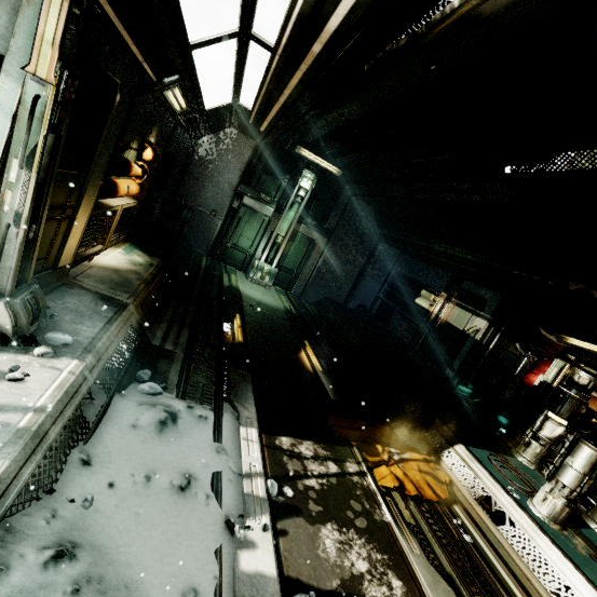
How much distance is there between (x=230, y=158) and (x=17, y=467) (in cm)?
1029

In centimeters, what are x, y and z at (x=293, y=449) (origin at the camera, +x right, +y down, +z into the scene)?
(-6, 179, 415)

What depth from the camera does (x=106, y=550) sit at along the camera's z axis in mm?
2159

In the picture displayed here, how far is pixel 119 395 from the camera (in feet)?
11.3

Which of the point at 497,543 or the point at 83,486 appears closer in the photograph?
the point at 83,486

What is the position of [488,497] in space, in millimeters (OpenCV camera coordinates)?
(3754, 3904, 6898)

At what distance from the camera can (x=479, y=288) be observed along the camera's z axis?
8.84 meters

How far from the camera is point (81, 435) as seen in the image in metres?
2.74

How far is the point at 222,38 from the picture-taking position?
3.90 metres

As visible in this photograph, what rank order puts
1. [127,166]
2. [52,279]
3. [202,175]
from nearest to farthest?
[52,279] < [127,166] < [202,175]

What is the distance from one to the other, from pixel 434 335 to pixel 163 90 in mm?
8454

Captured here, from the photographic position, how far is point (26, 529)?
1.91m

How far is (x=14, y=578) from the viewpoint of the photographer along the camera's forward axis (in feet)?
5.33

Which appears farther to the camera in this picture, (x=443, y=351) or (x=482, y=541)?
(x=443, y=351)

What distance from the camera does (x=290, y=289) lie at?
495 inches

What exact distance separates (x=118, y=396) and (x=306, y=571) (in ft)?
7.44

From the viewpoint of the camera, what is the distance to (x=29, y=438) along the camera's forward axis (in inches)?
87.3

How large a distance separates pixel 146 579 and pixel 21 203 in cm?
265

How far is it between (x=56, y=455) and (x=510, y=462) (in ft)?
21.3

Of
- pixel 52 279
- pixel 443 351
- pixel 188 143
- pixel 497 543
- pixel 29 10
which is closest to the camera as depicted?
pixel 29 10

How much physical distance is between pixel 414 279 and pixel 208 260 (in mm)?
6944

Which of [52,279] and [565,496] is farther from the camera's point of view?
[565,496]

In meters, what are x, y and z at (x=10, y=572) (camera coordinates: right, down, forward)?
(-1.32, 1.26, 1.63)
